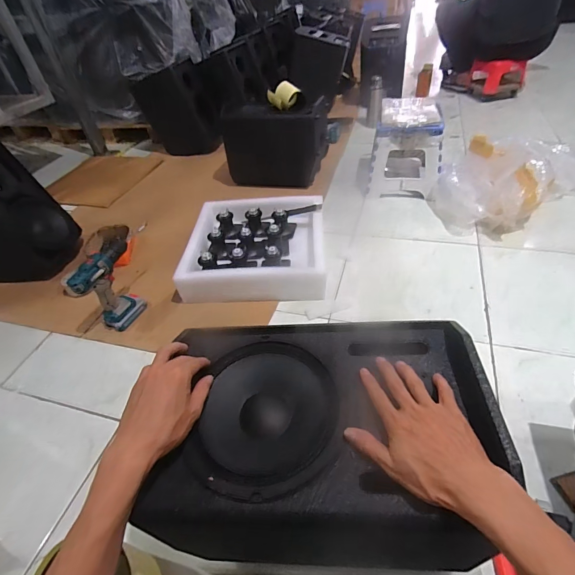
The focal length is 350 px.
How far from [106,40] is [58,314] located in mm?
1398

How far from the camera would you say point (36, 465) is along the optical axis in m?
0.847

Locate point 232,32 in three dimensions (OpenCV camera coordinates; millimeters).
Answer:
(-347, -1621, 2220)

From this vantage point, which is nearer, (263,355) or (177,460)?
(177,460)

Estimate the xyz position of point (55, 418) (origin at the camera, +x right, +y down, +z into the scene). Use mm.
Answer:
(-581, 327, 875)

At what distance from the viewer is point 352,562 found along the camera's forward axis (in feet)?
1.679

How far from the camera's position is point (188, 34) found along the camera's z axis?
1.944 meters

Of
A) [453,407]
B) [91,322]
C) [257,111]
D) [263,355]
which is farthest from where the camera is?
[257,111]

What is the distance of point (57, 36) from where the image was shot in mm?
1584

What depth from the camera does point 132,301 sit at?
1003mm

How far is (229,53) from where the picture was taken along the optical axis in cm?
170.3

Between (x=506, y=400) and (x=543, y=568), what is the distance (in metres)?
0.566

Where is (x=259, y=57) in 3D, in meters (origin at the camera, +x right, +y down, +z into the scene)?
(-0.161, -1.324, 2.011)

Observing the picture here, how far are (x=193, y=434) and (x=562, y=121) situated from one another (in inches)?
83.74

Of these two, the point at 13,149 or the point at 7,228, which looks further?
the point at 13,149

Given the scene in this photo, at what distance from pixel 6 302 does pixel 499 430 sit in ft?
4.428

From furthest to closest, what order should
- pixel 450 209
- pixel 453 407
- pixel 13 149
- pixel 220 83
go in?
pixel 13 149 > pixel 220 83 > pixel 450 209 > pixel 453 407

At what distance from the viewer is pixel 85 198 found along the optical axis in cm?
153.6

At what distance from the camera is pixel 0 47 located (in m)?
1.801

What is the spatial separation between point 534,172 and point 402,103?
549 millimetres

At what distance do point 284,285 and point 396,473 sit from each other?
68.3 cm

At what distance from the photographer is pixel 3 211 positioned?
3.600ft
